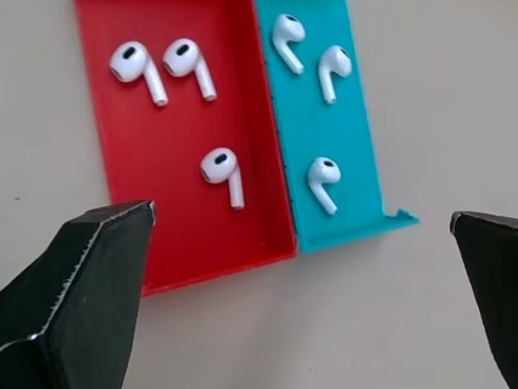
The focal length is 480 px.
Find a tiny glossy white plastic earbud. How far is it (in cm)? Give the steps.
Location: (221, 164)
Edges: (212, 184), (241, 174)
Apparent size = sqrt((241 - 212)^2 + (184 - 174)^2) = 31 px
Actual size: about 1.5 cm
Distance from the camera = focal length * actual size / apparent size = 480 * 1.5 / 31 = 23.2 cm
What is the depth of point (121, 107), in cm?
21.8
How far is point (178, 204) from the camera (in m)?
0.226
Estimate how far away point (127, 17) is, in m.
0.222
